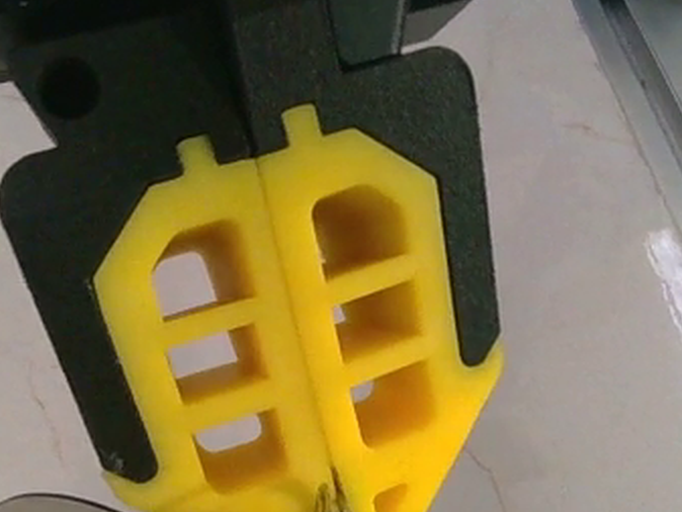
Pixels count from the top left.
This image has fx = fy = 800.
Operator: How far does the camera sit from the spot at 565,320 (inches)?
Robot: 9.9
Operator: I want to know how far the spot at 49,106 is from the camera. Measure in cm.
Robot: 8.1
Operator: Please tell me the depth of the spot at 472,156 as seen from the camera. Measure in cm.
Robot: 9.2
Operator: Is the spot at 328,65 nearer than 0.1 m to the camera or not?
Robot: yes
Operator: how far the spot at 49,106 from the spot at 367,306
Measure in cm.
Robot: 4.5
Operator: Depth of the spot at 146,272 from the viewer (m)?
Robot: 0.084
